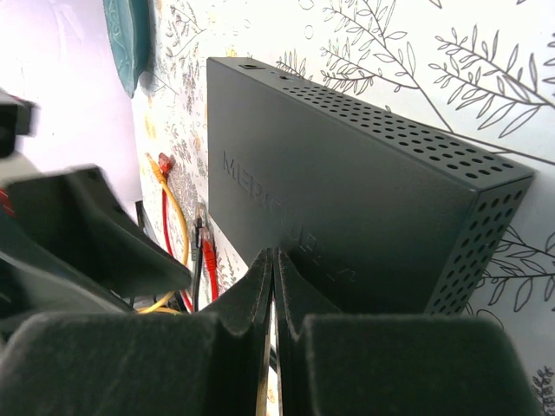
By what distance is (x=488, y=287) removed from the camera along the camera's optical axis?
0.321 ft

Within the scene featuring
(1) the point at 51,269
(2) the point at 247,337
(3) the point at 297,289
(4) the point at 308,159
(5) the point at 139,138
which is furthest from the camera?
(5) the point at 139,138

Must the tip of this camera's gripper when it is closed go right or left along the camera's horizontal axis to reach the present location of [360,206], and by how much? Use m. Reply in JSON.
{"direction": "right", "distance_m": 0.026}

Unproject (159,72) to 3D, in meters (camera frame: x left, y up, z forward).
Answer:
(0.131, 0.154, 0.374)

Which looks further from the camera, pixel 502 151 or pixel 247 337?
pixel 502 151

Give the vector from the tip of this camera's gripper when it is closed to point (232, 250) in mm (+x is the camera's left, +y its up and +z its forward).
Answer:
(35, -12, 130)

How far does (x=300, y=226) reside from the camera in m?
0.132

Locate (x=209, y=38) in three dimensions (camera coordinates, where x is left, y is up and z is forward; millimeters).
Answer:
(47, 120, 234)

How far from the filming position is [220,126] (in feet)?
0.591

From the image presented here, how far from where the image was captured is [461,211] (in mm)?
73

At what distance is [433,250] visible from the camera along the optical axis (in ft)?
0.267

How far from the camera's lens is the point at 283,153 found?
0.434ft

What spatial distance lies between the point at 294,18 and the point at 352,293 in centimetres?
12.0

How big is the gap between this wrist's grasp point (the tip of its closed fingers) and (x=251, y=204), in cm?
3.1

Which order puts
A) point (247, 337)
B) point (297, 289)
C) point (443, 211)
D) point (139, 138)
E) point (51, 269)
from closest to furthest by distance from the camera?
1. point (247, 337)
2. point (443, 211)
3. point (297, 289)
4. point (51, 269)
5. point (139, 138)

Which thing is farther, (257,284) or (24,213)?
(24,213)

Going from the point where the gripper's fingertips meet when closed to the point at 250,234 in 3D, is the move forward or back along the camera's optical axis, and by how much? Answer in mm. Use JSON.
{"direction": "forward", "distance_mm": 29}

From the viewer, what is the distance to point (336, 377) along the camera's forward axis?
0.100 feet

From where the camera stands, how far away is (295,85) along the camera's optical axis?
0.135 meters

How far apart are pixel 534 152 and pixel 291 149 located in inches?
2.88

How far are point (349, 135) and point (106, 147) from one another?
64.0cm

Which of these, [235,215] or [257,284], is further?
[235,215]

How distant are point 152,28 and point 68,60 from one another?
0.846 ft

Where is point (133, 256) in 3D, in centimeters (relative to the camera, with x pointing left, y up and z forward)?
(9.2, -2.9, 21.6)

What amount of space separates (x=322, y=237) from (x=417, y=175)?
4.7 centimetres

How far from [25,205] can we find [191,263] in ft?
0.752

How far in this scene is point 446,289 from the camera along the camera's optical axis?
8.8 centimetres
